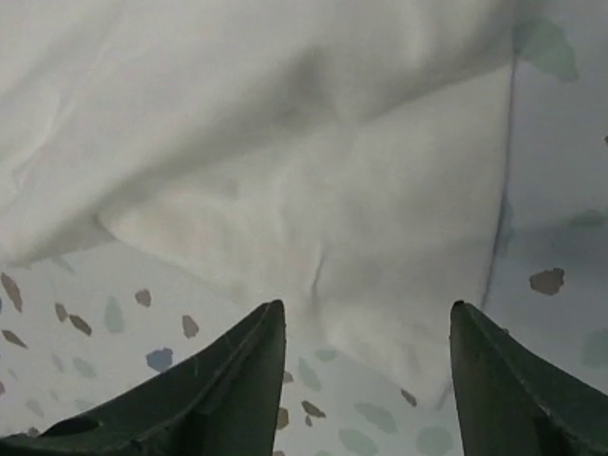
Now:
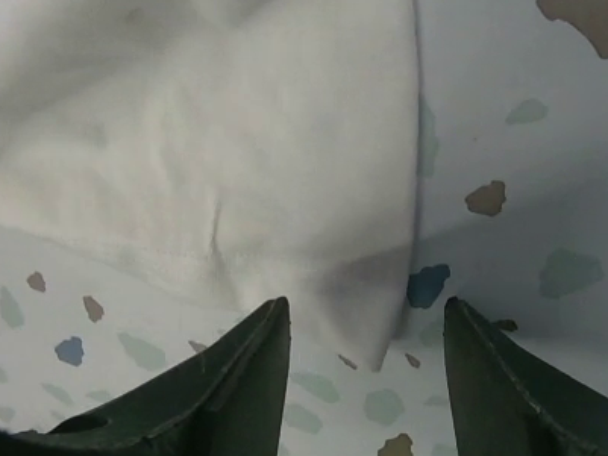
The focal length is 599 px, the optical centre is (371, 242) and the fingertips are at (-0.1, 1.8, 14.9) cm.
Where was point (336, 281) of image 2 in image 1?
[411, 329]
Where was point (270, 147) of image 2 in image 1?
[374, 217]
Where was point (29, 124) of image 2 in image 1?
[179, 178]
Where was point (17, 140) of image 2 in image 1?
[165, 187]
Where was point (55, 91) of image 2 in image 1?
[207, 156]
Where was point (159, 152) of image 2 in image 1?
[280, 209]
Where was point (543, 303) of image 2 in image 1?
[584, 370]
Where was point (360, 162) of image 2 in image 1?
[446, 239]
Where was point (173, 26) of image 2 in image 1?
[313, 119]
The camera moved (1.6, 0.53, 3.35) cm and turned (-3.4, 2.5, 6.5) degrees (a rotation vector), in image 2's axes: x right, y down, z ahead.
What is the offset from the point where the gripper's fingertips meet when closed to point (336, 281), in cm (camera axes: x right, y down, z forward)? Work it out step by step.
Match in image 1: (411, 329)
Lens distortion: small
Without the rotation = (411, 329) rotated by (3.4, -2.5, -6.5) degrees = (392, 289)
Parallax in x = 392 - 336 = 56 px
Pixels from centre = 392 - 371 = 21 px
Depth = (focal length * move right - pixels from centre * move ahead) / parallax = (599 * 1.6 - 21 * 3.35) / 56 = (958.4 - 70.35) / 56 = 888.05 / 56 = 15.9 cm
Right of the camera = (x - centre x) * depth / focal length = (336 - 371) * 15.9 / 599 = -0.9 cm
Down from the camera = (y - centre y) * depth / focal length = (281 - 242) * 15.9 / 599 = 1.0 cm
From the fingertips = (right, down, depth) - fingertips = (-0.9, 1.0, 15.9) - (-0.1, 1.8, 14.9) = (-0.8, -0.8, 1.0) cm
Would the fingertips close on that exact spot? maybe
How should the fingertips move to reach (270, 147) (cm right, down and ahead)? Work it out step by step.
Match in image 1: (374, 217)
Lens distortion: small
Without the rotation = (374, 217) rotated by (3.4, -2.5, -6.5) degrees = (343, 183)
Parallax in x = 343 - 270 = 73 px
Pixels from centre = 343 - 371 = -28 px
Depth = (focal length * move right - pixels from centre * move ahead) / parallax = (599 * 1.6 - (-28) * 3.35) / 73 = (958.4 - (-93.8)) / 73 = 1052.2 / 73 = 14.4 cm
Right of the camera = (x - centre x) * depth / focal length = (270 - 371) * 14.4 / 599 = -2.4 cm
Down from the camera = (y - centre y) * depth / focal length = (147 - 242) * 14.4 / 599 = -2.3 cm
From the fingertips = (right, down, depth) - fingertips = (-2.4, -2.3, 14.4) - (-0.1, 1.8, 14.9) = (-2.3, -4.1, -0.5) cm
Would the fingertips close on that exact spot? no
